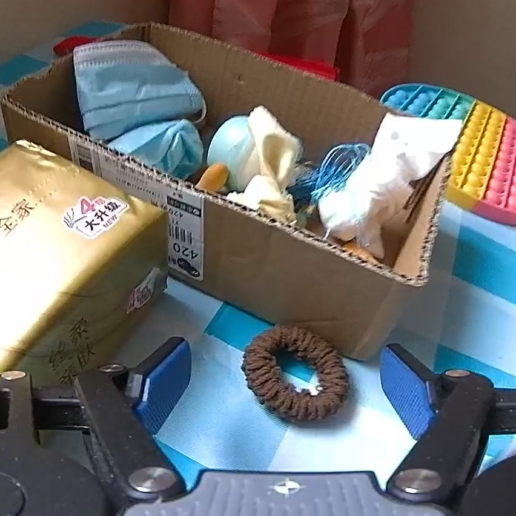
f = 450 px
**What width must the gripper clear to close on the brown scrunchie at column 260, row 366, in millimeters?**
48 mm, roughly.

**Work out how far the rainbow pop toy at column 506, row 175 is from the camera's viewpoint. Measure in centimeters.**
It's roughly 35.5 cm from the lens.

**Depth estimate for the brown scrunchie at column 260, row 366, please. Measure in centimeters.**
18.6 cm or so.

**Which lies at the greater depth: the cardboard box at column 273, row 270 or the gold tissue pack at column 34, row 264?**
My answer is the cardboard box.

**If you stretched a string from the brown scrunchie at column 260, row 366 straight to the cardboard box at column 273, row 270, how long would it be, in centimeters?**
The distance is about 4.1 cm.

